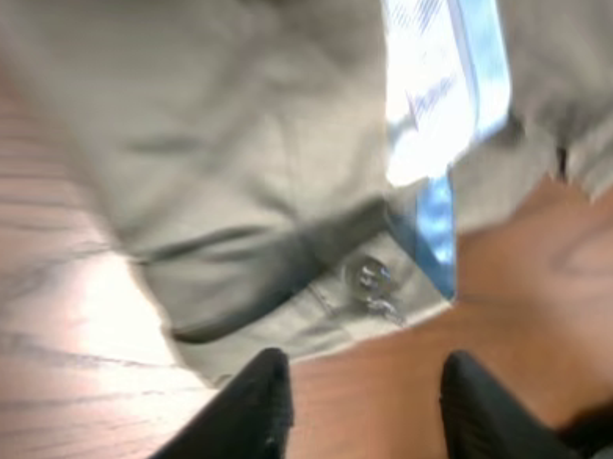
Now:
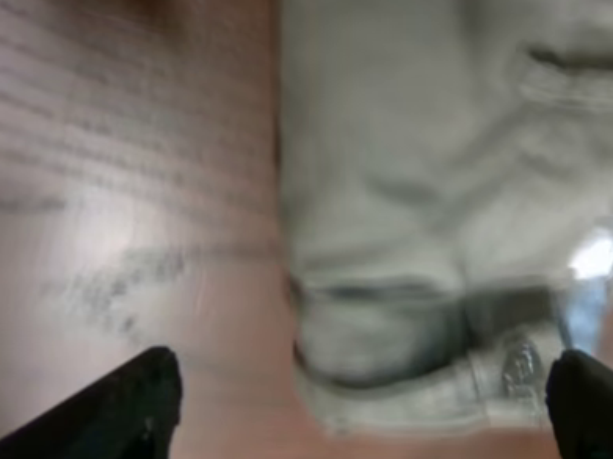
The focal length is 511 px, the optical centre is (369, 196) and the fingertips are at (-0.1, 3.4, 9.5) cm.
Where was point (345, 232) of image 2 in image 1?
[134, 196]
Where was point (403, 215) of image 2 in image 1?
[175, 165]
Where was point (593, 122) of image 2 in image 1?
[321, 35]
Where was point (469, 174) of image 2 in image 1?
[222, 112]
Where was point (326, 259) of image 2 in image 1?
[137, 226]
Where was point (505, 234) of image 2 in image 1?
[289, 159]
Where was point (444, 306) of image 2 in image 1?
[275, 241]
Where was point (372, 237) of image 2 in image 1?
[158, 193]
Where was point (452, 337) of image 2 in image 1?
[297, 271]
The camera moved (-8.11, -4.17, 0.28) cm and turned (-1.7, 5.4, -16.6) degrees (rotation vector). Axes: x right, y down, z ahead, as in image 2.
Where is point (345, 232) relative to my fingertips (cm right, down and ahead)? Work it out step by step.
Same point in image 1: (134, 196)
Lens distortion: small
With the camera's turn undone = (134, 196) rotated by (1.7, -5.4, 16.6) degrees = (86, 103)
Parallax in x = 86 - 345 = -259 px
Pixels from centre = 86 - 369 = -283 px
Depth = (focal length * move right - pixels from centre * move ahead) / parallax = (511 * (-8.11) - (-283) * 0.28) / (-259) = (-4144.21 - (-79.24)) / (-259) = -4064.97 / (-259) = 15.7 cm
Right of the camera = (x - centre x) * depth / focal length = (345 - 369) * 15.7 / 511 = -0.7 cm
Down from the camera = (y - centre y) * depth / focal length = (232 - 196) * 15.7 / 511 = 1.1 cm
From the fingertips = (right, down, depth) - fingertips = (-0.7, 1.1, 15.7) - (-0.1, 3.4, 9.5) = (-0.6, -2.3, 6.2) cm
If I closed now, would that point be between the fingertips? no
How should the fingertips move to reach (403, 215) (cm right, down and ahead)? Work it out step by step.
Same point in image 1: (175, 165)
Lens distortion: small
With the camera's turn undone = (175, 165) rotated by (1.7, -5.4, 16.6) degrees = (138, 85)
Parallax in x = 138 - 403 = -265 px
Pixels from centre = 138 - 369 = -231 px
Depth = (focal length * move right - pixels from centre * move ahead) / parallax = (511 * (-8.11) - (-231) * 0.28) / (-265) = (-4144.21 - (-64.68)) / (-265) = -4079.53 / (-265) = 15.4 cm
Right of the camera = (x - centre x) * depth / focal length = (403 - 369) * 15.4 / 511 = 1.0 cm
Down from the camera = (y - centre y) * depth / focal length = (215 - 196) * 15.4 / 511 = 0.6 cm
From the fingertips = (right, down, depth) - fingertips = (1.0, 0.6, 15.4) - (-0.1, 3.4, 9.5) = (1.1, -2.8, 5.9) cm
If I closed now, would that point be between the fingertips? no
